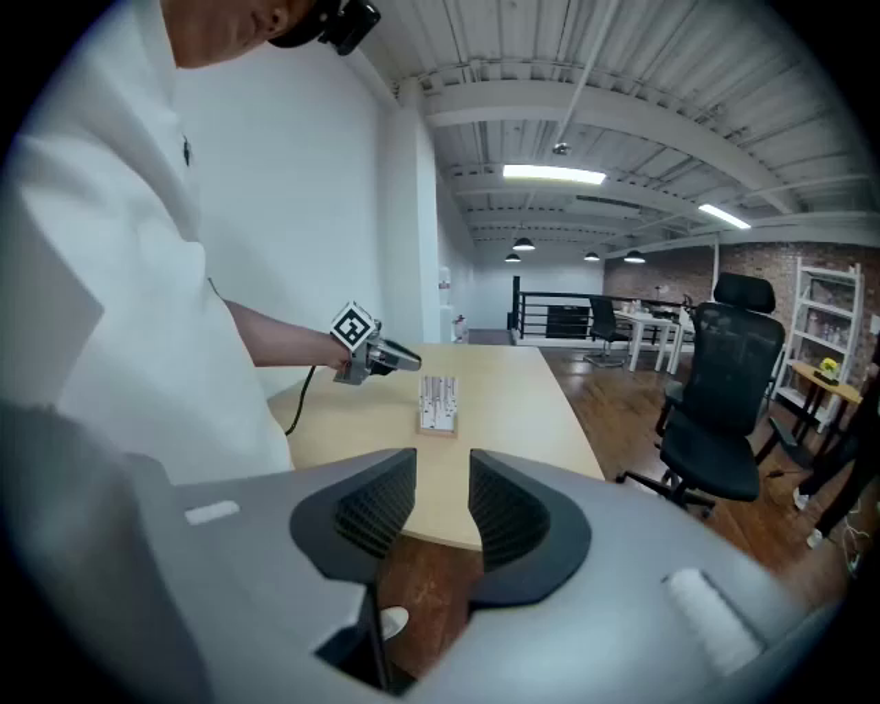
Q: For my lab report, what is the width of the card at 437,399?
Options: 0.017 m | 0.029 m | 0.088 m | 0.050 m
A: 0.088 m
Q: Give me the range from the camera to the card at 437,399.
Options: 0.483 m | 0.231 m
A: 0.483 m
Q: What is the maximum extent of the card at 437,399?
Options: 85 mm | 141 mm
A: 141 mm
